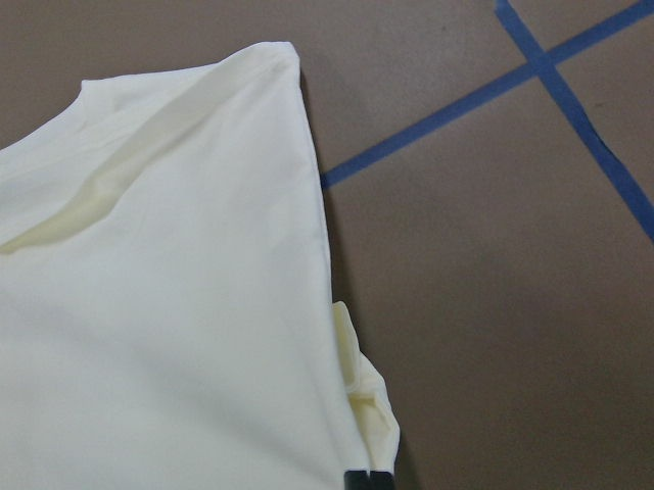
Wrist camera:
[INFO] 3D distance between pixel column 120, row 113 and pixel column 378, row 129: 0.179m
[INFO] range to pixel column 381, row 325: 0.266m
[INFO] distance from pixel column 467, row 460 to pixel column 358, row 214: 0.145m
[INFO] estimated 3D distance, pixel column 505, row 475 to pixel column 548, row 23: 0.244m
